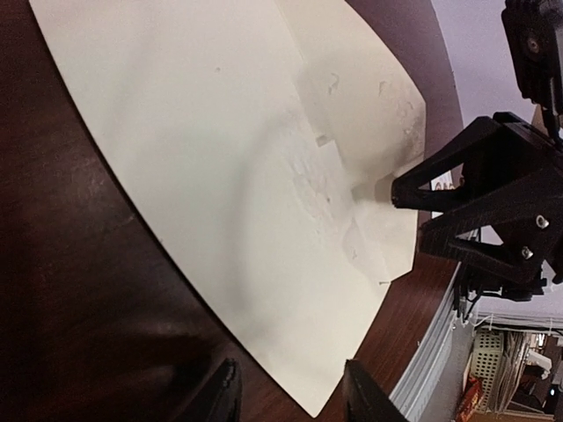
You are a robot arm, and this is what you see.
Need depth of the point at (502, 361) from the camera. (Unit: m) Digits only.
0.556
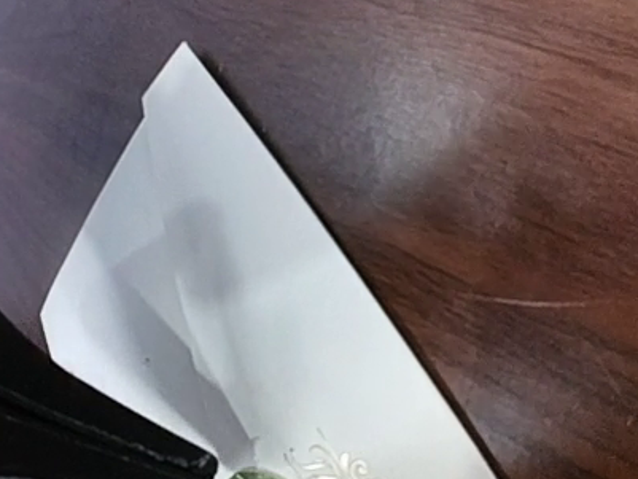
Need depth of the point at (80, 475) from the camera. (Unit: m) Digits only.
0.072
